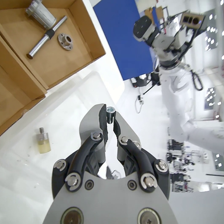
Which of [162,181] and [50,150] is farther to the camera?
[50,150]

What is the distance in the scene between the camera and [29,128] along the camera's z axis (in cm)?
22.5

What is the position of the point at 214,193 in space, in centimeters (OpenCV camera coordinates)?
(29.0, 22.8, 24.7)

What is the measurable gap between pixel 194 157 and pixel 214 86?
12.835 ft

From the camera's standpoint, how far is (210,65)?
17.498 ft

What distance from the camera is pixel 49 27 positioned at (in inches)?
10.61

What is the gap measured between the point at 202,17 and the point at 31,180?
567 mm

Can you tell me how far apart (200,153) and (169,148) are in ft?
5.023

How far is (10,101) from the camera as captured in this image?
0.201 meters

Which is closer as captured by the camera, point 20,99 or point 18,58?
point 18,58

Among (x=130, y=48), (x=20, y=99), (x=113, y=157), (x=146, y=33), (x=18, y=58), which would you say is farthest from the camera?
(x=113, y=157)

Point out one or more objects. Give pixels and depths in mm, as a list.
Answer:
- small silver bolt (110, 114): 129 mm

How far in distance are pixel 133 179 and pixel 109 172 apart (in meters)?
1.042

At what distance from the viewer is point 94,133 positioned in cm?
9.2

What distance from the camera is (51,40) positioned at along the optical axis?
0.296 metres

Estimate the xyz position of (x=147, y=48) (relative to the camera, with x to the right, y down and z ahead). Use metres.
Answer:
(0.268, -0.481, 0.767)

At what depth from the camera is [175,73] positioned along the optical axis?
0.341 m

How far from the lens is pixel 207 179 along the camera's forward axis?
168.99 inches
